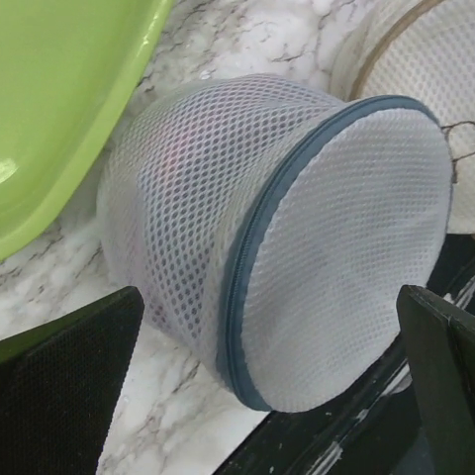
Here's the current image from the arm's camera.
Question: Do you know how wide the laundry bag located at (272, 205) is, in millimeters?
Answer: about 190 millimeters

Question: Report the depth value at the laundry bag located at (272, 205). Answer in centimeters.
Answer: about 14.8 centimeters

